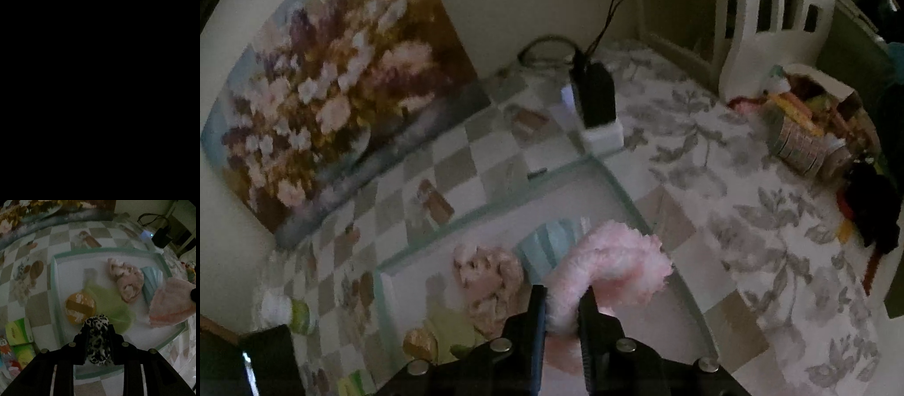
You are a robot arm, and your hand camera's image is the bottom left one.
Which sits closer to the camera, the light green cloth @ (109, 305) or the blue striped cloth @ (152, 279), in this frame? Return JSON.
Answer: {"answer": "light green cloth"}
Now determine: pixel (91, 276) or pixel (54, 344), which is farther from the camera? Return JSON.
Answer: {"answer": "pixel (91, 276)"}
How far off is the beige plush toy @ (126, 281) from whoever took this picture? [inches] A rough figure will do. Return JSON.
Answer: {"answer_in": 6}
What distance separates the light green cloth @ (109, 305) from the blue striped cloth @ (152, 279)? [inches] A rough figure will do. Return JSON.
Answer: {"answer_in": 5}
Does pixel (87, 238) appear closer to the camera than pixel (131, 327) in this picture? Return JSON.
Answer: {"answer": false}
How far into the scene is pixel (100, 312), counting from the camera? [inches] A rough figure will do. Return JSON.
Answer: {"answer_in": 6}
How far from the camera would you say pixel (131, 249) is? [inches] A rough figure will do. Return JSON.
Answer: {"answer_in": 8}
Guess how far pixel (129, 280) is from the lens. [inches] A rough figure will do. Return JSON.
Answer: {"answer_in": 6}
